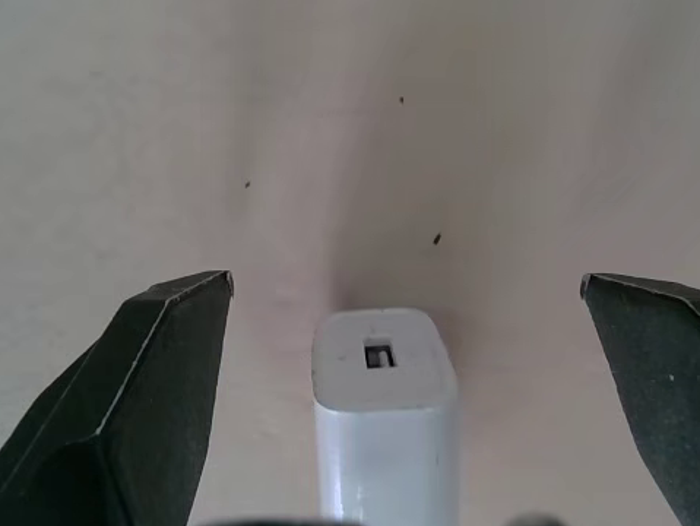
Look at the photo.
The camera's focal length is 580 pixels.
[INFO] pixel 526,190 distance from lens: 124 millimetres
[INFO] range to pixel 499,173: 122 millimetres
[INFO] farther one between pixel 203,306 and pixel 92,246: Pixel 92,246
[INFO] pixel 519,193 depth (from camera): 124 millimetres
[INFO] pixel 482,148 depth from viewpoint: 120 millimetres
